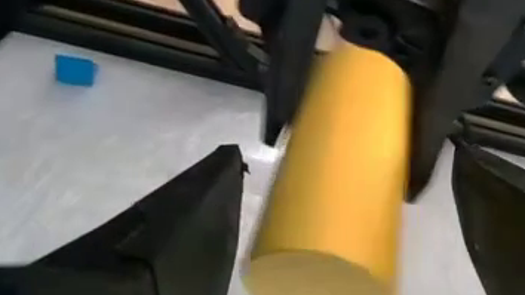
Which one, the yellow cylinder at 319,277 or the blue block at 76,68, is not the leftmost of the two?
The yellow cylinder.

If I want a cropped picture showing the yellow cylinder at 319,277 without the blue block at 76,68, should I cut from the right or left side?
Left.

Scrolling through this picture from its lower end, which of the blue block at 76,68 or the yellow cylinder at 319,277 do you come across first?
The yellow cylinder.

